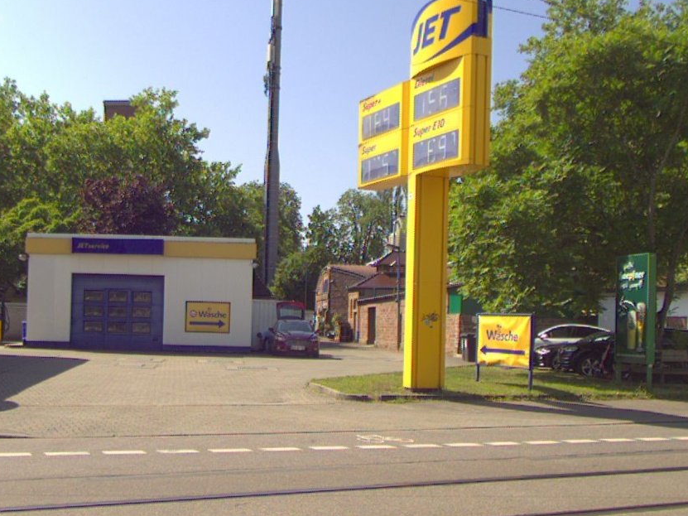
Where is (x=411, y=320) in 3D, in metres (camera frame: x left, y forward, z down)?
(-1.38, 18.12, 1.32)

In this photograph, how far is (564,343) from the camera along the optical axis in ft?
89.5

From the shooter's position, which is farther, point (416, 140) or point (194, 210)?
point (194, 210)

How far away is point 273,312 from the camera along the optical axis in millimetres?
37269

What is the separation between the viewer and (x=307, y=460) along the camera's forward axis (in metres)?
8.67

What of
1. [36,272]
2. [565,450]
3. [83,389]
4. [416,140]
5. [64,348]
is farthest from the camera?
[36,272]

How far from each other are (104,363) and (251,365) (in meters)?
4.18

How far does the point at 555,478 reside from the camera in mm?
8532

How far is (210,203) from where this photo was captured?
2232 inches

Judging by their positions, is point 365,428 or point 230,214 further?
point 230,214

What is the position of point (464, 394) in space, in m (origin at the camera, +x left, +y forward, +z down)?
(-2.41, 17.60, 2.75)

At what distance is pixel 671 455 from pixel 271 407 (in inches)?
242

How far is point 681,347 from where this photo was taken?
24.2 m

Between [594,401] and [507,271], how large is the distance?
5.35 m

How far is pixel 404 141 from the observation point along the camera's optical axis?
18702 mm

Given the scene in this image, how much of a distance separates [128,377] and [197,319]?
1421cm

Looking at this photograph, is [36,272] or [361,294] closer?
[36,272]

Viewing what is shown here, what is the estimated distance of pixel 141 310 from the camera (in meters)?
32.4

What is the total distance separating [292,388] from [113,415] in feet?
20.1

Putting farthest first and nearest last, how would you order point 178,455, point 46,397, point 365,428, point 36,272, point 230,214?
point 230,214
point 36,272
point 46,397
point 365,428
point 178,455

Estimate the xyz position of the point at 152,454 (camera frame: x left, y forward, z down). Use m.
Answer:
(2.08, 8.61, 2.06)

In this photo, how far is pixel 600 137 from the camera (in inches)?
1076

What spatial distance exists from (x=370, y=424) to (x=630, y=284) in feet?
37.0
